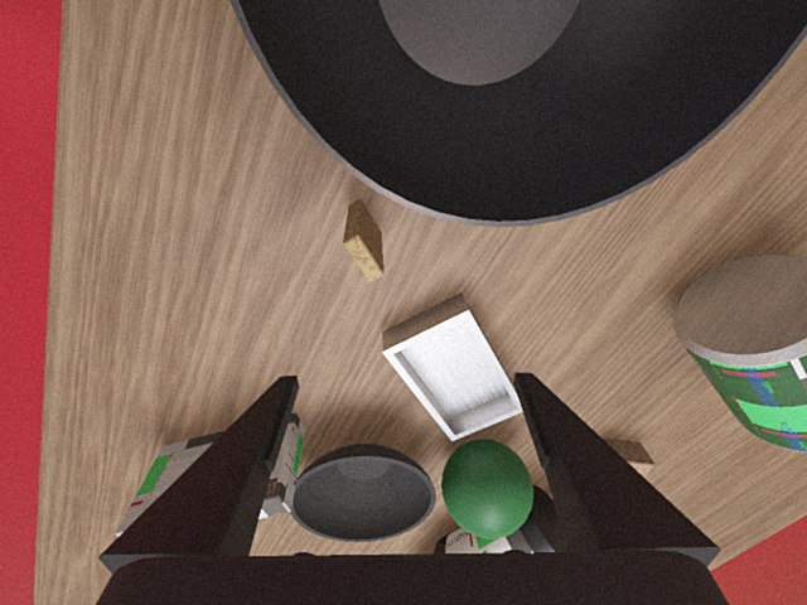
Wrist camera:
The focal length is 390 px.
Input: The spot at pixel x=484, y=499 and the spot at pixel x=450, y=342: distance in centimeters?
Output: approx. 11cm
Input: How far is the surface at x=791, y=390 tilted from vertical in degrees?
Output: approx. 67 deg
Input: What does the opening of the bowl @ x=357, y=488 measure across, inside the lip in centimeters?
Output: approx. 10cm
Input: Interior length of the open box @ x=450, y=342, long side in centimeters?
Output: approx. 9cm
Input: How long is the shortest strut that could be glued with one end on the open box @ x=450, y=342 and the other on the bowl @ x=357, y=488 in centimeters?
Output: approx. 3cm
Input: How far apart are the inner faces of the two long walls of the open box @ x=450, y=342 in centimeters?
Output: approx. 5cm
